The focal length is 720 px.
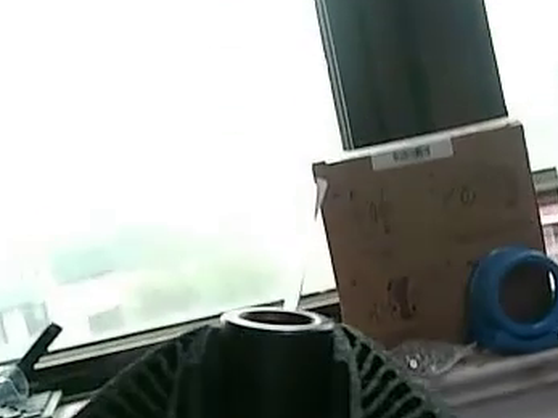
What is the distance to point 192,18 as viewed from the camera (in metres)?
0.999

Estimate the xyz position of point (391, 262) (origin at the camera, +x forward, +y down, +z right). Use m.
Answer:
(0.623, 0.047, 0.098)

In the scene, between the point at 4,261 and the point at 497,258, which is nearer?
the point at 497,258

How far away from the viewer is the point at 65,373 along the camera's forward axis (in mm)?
763

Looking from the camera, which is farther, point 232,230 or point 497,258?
point 232,230

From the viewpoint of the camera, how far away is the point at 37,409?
659mm

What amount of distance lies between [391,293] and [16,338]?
1.848 feet

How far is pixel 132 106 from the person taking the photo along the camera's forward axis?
98.7 centimetres

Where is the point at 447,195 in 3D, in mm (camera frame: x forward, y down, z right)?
(624, -12, 147)

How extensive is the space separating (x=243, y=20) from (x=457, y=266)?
0.528 m

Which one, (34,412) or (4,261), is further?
(4,261)

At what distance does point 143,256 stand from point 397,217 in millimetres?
456

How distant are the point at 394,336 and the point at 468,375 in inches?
3.09

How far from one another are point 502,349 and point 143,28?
0.652m

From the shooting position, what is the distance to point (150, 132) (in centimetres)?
98.6

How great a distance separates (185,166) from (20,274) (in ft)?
0.844

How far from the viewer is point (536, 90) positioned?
1071mm

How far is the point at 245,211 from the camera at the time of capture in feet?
3.234

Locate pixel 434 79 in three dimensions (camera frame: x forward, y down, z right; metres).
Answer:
(0.912, -0.163, 0.197)

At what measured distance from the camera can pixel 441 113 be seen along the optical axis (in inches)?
35.76

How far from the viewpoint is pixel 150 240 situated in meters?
0.977
